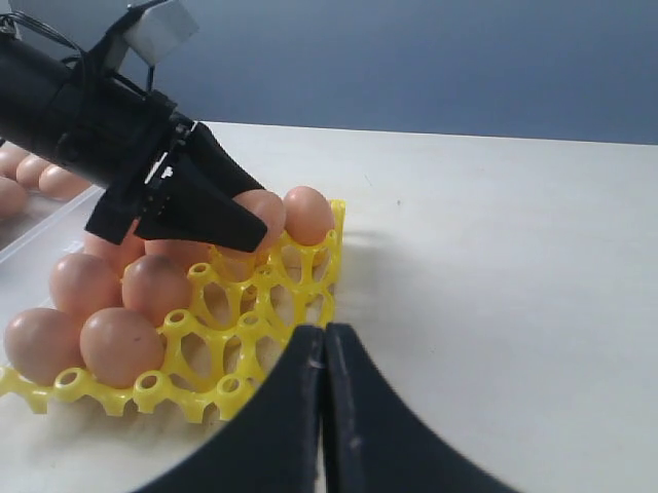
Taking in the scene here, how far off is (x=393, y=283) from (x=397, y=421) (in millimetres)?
331

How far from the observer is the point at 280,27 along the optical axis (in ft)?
3.50

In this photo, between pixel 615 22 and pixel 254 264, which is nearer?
pixel 254 264

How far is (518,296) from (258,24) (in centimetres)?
89.3

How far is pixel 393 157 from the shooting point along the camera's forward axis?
588 millimetres

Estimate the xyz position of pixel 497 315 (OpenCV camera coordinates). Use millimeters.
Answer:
(122, 65, 368)

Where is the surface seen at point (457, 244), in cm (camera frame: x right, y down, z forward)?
(11.3, 1.7, 44.4)

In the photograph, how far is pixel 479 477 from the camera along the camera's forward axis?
63 mm

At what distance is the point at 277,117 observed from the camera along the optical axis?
1.22 meters

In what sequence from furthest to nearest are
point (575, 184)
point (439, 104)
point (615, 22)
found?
point (439, 104) > point (615, 22) > point (575, 184)

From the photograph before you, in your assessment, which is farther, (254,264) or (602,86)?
(602,86)

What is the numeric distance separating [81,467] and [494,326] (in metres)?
0.28

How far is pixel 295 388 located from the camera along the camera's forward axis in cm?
8.6

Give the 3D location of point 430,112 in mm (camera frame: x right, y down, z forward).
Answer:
(213, -236, 1054)

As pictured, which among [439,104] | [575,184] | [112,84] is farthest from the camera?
[439,104]

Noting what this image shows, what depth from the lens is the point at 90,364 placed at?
0.30 m

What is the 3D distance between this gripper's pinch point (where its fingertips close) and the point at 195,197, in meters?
0.21

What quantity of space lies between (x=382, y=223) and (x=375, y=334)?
0.14 metres

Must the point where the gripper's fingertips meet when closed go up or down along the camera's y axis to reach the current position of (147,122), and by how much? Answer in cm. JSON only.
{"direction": "up", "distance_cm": 9.3}

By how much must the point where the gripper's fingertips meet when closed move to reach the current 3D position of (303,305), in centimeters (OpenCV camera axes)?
(-1.7, 2.6, 24.9)

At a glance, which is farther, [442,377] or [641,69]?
[641,69]

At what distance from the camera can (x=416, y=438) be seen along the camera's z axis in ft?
0.24

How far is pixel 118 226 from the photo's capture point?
0.30m

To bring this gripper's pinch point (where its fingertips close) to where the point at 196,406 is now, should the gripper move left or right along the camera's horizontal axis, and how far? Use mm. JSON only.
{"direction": "left", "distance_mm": 75}

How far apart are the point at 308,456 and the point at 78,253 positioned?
347 mm

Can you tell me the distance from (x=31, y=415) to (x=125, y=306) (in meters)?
0.09

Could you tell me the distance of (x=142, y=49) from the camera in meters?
0.31
